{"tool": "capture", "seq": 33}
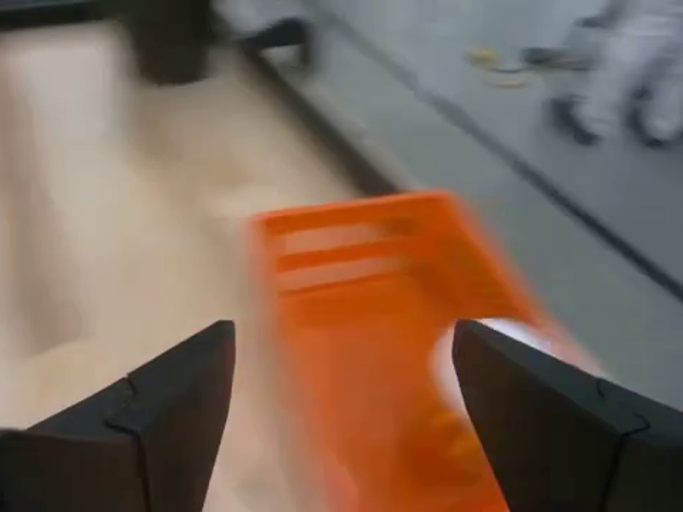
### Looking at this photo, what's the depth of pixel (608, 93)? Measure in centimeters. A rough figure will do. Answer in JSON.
{"result_cm": 248}

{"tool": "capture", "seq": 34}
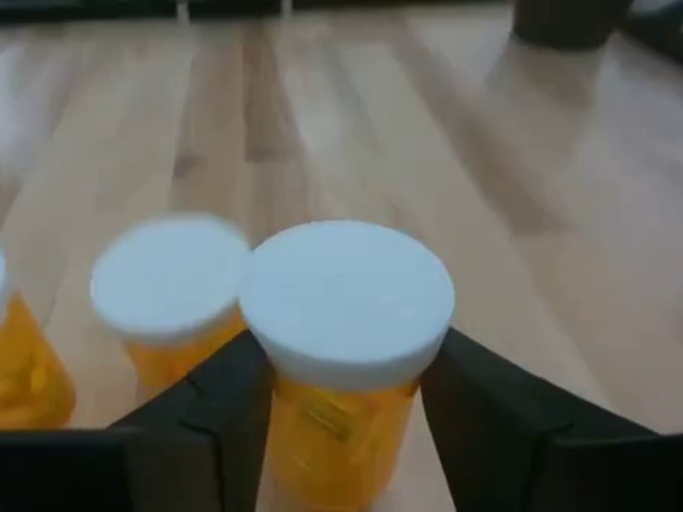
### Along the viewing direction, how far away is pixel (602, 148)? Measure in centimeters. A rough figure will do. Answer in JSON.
{"result_cm": 31}

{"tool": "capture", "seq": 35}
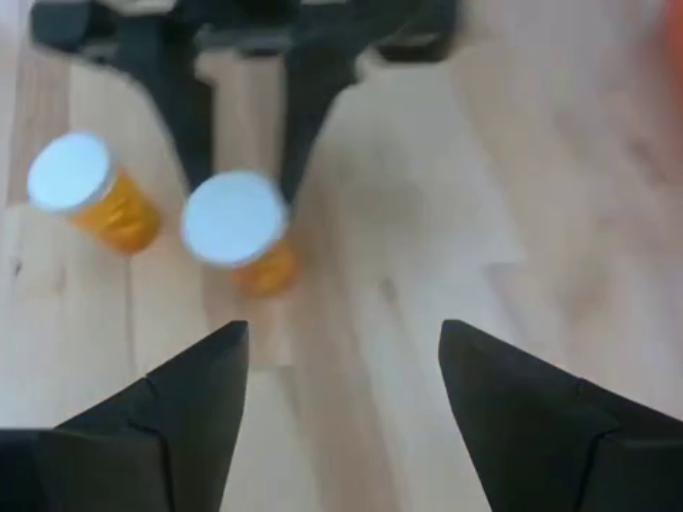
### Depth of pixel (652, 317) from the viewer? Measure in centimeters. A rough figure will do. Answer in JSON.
{"result_cm": 24}

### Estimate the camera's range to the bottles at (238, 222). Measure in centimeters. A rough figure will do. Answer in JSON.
{"result_cm": 20}

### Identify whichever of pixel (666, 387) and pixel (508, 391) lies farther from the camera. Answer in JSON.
{"result": "pixel (666, 387)"}

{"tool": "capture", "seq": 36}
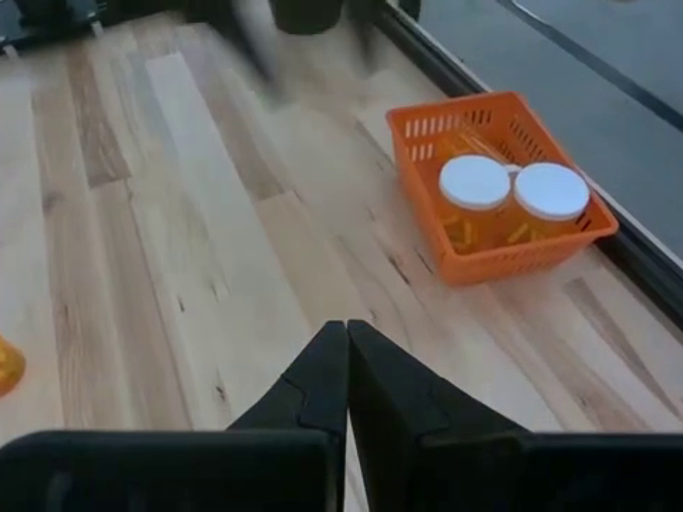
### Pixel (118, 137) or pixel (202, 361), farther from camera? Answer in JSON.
{"result": "pixel (118, 137)"}

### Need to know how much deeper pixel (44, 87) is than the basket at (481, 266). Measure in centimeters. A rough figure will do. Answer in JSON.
{"result_cm": 19}

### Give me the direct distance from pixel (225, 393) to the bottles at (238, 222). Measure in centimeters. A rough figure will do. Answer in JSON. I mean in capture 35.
{"result_cm": 13}

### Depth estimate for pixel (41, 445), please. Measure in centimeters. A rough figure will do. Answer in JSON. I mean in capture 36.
{"result_cm": 3}

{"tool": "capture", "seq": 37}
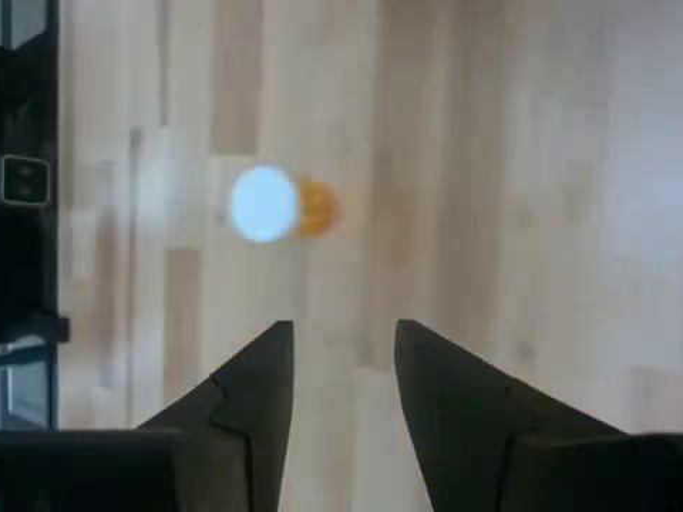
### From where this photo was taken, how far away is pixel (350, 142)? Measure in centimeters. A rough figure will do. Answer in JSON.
{"result_cm": 32}

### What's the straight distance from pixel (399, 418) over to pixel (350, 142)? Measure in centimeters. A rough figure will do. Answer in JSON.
{"result_cm": 19}

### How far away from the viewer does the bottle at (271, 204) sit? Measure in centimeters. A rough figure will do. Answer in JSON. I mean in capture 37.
{"result_cm": 27}

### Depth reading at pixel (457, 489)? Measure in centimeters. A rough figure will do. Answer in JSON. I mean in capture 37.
{"result_cm": 8}

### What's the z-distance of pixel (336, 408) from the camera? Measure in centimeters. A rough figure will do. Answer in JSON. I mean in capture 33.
{"result_cm": 22}

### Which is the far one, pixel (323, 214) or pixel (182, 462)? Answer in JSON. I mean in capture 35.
{"result": "pixel (323, 214)"}

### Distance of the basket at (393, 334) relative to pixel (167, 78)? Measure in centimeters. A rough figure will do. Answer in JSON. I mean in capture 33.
{"result_cm": 29}

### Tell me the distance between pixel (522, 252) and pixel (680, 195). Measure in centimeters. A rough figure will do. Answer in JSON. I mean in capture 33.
{"result_cm": 86}

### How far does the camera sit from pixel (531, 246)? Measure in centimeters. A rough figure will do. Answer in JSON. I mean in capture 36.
{"result_cm": 30}

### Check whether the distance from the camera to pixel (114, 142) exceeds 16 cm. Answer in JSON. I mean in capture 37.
{"result": true}

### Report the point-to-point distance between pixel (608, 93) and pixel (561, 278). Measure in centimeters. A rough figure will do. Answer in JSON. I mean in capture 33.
{"result_cm": 147}

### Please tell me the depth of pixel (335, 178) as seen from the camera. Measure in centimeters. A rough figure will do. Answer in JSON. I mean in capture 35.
{"result_cm": 28}

